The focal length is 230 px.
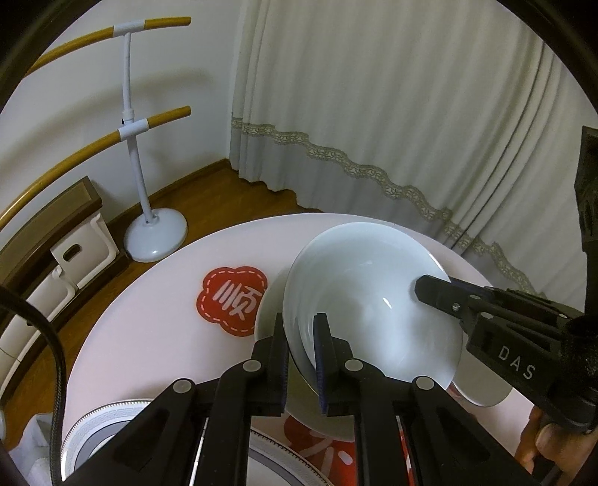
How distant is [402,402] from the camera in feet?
0.188

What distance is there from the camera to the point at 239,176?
5.358ft

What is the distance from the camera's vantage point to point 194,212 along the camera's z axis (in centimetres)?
135.2

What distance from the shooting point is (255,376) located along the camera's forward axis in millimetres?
68
